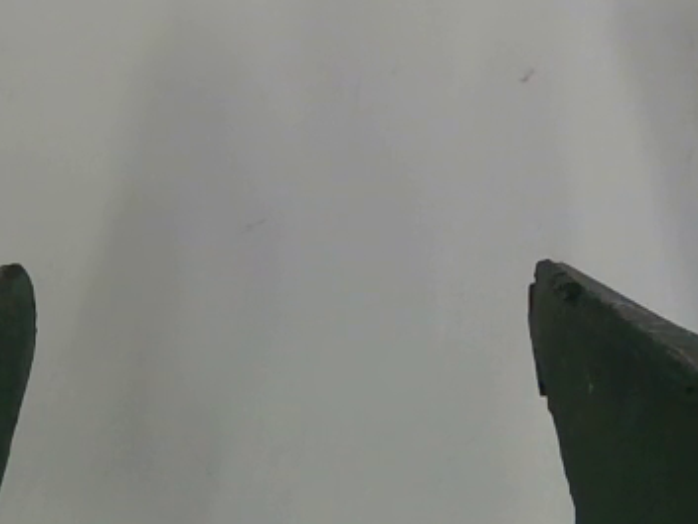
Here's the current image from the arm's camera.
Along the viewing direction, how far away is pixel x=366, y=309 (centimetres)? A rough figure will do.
26 centimetres
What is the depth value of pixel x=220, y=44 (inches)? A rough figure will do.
12 inches
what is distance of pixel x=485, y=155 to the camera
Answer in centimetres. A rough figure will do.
29 centimetres
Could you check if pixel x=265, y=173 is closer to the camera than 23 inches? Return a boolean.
true
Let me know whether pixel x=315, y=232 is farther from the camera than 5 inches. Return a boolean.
true
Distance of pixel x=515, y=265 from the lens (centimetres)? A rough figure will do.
27 centimetres
